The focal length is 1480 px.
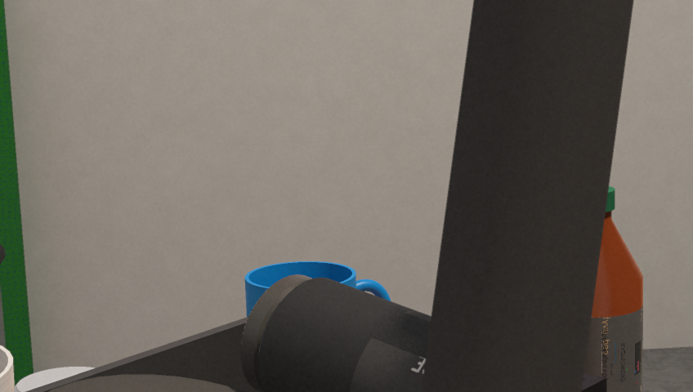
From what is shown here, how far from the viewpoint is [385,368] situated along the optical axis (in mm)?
800

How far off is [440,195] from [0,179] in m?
1.190

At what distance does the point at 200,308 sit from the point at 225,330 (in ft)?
10.406

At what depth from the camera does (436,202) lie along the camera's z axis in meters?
4.099

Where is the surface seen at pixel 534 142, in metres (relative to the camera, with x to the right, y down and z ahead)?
(0.058, -0.017, 0.457)

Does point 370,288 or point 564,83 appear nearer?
point 564,83

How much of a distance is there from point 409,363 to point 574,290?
339mm

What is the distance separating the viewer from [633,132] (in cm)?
409.9

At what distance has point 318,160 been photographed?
4.052m

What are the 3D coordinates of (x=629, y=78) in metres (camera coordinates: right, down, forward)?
(0.779, -0.322, 4.068)

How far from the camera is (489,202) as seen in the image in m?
0.461

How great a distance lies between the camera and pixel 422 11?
3991 millimetres

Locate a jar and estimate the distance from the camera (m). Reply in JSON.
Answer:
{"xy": [332, 340], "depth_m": 0.826}

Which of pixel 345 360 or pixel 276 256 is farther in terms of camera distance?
pixel 276 256

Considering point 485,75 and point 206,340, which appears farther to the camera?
point 206,340

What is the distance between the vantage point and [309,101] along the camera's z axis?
4018 millimetres

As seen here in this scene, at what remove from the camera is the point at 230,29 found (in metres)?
3.964

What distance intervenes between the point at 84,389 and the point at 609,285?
1.151 ft
